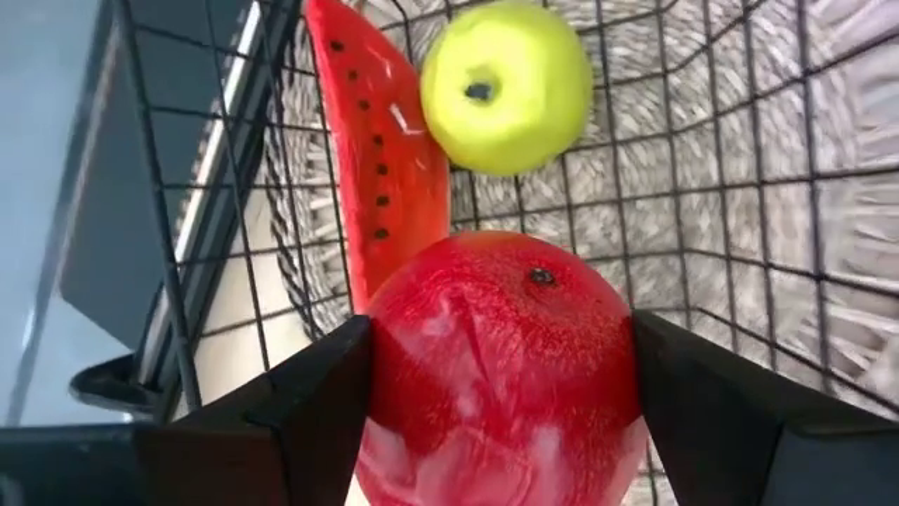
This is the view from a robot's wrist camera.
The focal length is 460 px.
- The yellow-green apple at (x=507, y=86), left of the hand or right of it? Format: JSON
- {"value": "right"}
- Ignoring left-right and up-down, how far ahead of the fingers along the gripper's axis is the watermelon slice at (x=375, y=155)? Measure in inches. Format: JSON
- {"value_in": 4.5}
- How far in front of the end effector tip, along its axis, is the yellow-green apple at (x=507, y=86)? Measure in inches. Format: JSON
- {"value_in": 3.6}
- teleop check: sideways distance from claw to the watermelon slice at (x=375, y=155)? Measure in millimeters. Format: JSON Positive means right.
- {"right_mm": -46}
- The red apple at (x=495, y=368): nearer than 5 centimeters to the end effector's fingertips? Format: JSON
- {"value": true}
